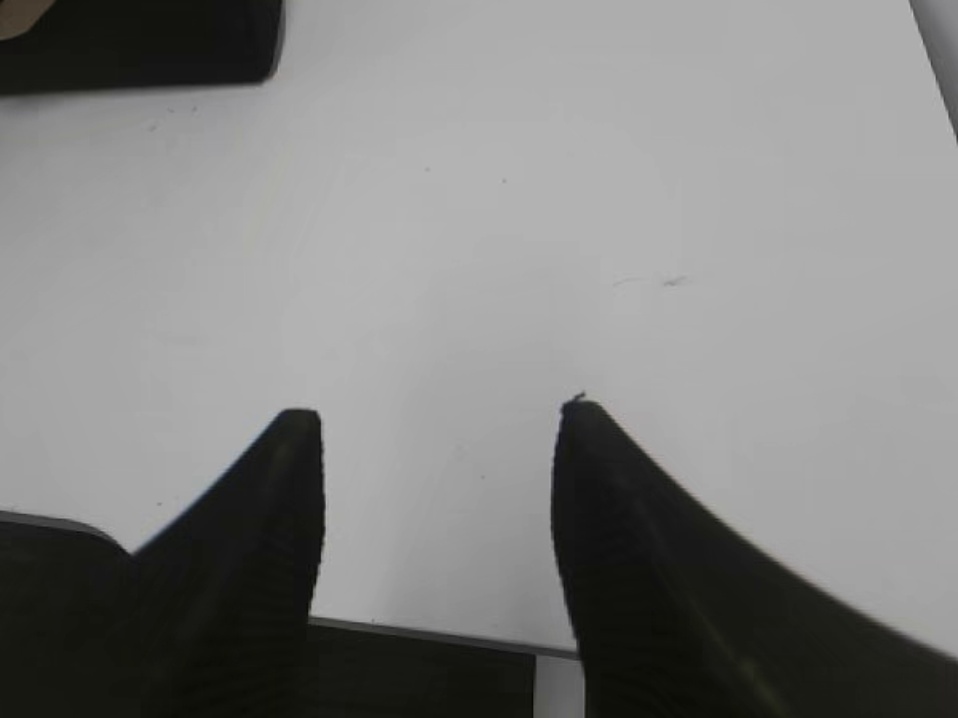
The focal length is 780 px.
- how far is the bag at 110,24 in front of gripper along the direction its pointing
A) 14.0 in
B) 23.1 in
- A
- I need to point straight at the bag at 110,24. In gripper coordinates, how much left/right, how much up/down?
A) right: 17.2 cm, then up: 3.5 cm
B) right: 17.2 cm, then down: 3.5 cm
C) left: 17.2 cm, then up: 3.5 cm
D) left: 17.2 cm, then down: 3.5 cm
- C
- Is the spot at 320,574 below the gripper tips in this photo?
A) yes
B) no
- A
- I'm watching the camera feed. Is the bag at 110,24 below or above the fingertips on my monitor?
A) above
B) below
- A
